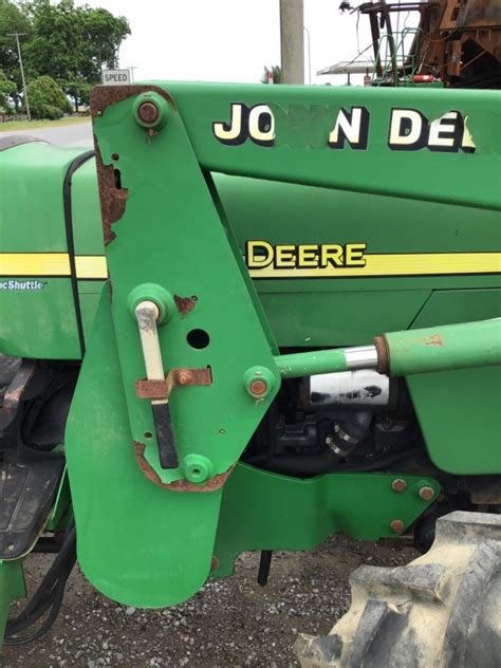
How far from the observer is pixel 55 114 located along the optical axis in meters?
40.9

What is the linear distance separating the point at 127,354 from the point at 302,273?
512mm

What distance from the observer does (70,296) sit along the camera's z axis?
1.60 meters

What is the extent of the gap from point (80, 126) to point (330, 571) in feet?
99.5

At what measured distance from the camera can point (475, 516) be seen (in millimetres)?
1386

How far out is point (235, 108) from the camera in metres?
1.24

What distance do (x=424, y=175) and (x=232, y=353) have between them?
1.84ft

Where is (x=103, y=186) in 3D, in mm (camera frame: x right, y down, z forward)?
(-306, -306, 1255)

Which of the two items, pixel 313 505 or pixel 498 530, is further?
pixel 313 505

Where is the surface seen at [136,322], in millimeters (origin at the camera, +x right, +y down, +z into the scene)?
(-248, -24, 1318)

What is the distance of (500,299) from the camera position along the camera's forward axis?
1.59 metres

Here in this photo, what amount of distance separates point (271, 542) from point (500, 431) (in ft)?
2.41

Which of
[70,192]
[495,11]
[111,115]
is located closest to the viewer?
[111,115]

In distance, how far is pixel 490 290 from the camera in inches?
62.6

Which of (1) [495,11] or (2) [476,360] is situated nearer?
(2) [476,360]

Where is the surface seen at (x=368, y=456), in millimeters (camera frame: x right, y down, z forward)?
(352, 365, 1807)

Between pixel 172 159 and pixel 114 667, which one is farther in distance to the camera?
pixel 114 667

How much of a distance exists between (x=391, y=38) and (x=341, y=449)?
4.77m

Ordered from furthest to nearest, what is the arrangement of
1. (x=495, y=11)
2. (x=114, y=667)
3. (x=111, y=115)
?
(x=495, y=11) → (x=114, y=667) → (x=111, y=115)

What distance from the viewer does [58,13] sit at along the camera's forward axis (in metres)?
60.5

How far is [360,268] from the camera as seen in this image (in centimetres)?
158

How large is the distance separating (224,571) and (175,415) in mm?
687

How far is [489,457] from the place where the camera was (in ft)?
5.30
